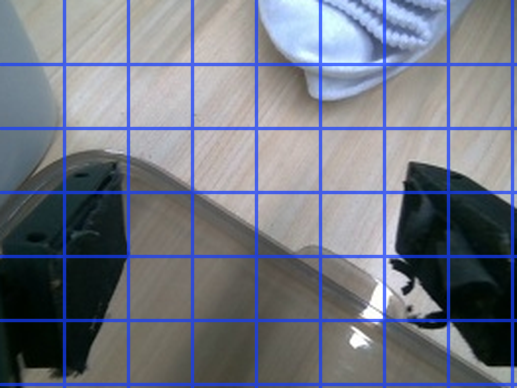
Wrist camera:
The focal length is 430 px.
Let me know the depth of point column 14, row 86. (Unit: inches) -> 4.9
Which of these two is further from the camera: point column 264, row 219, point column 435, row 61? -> point column 435, row 61
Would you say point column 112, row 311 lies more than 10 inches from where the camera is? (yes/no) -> no
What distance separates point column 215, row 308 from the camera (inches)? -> 5.9
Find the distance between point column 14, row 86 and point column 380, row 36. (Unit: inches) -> 5.1
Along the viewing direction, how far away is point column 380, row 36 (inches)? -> 6.5
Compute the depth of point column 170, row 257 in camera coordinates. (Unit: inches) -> 6.1
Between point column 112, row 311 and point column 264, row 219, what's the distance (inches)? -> 2.5
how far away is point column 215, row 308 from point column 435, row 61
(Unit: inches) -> 5.8
